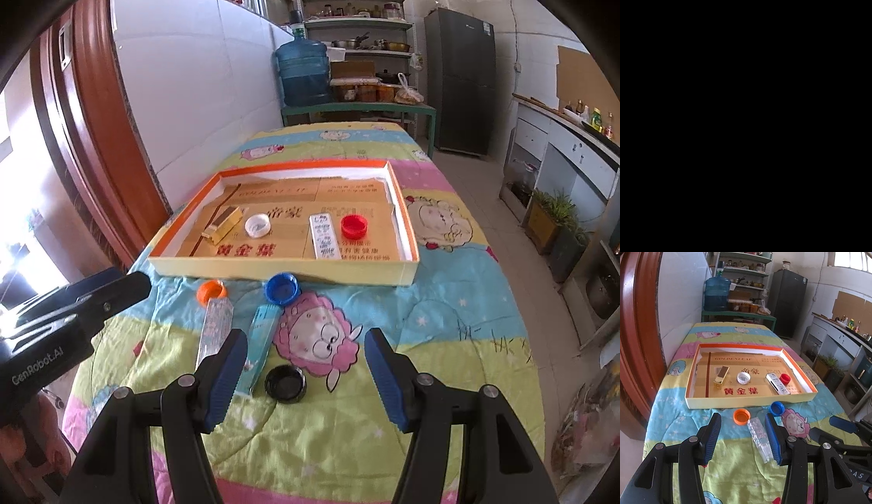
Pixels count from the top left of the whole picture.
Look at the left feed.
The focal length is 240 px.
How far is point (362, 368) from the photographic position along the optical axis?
16.7cm

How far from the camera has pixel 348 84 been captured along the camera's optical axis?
937mm

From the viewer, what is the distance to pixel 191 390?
6.8 cm

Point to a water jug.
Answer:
(303, 73)

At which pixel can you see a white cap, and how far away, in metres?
(258, 224), 0.295 metres

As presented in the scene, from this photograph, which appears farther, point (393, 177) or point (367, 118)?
point (367, 118)

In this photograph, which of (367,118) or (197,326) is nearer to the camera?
(197,326)

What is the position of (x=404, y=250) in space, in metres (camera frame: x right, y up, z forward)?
(0.104, 0.023, 0.239)

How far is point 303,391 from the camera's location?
15.3 cm

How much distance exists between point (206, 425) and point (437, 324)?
0.19 m

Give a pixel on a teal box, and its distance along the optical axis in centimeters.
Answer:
(258, 340), 18.4 centimeters

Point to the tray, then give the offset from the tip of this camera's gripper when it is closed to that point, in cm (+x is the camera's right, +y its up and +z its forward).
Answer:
(404, 217), offset (10.6, 9.5, 11.3)

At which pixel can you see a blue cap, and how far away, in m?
[281, 288], 0.225 m

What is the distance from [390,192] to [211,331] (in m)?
0.29

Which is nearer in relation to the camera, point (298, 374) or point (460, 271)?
point (298, 374)

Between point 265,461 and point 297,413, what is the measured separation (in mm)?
45

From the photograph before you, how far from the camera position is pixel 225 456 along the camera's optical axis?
0.421 ft

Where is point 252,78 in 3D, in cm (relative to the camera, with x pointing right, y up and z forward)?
(-21.1, 73.5, 66.9)

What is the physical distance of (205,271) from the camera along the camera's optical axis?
241 millimetres

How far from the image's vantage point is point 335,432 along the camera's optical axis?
0.447ft

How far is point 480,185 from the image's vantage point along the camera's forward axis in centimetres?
132.3

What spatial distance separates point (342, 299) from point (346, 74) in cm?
132.0

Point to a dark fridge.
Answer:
(460, 77)
